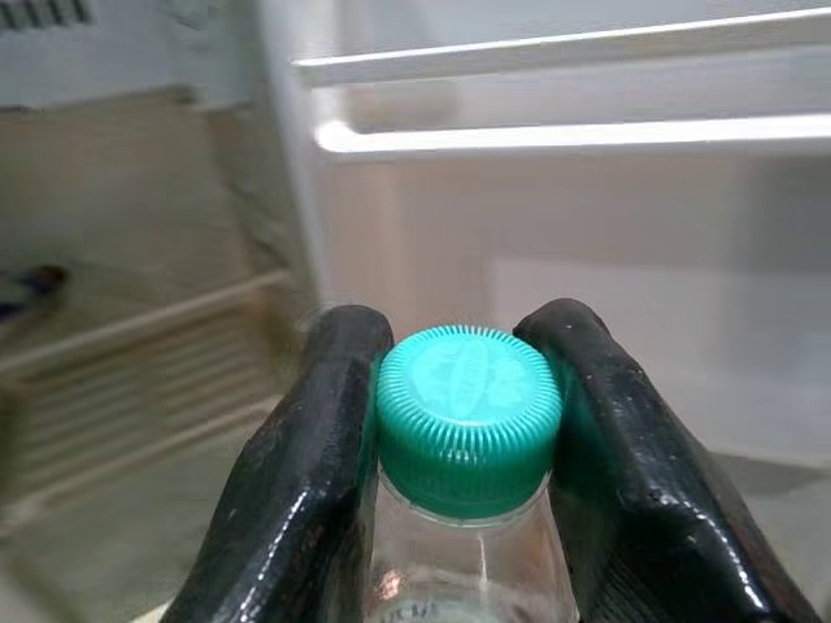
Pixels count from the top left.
the green cap depth (millimetres) = 76
estimated width of the green cap (millimetres) = 26
